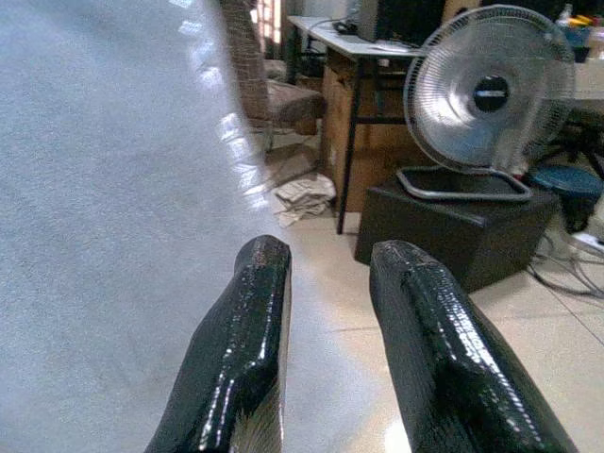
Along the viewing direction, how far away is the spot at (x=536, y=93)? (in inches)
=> 40.3 in
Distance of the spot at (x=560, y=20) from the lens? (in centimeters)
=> 121.2 cm
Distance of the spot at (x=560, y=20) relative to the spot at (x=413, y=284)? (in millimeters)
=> 1535 mm
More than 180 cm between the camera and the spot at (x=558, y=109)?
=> no
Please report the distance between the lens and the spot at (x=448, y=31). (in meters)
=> 1.017 m
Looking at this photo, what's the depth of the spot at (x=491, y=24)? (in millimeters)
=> 999 mm
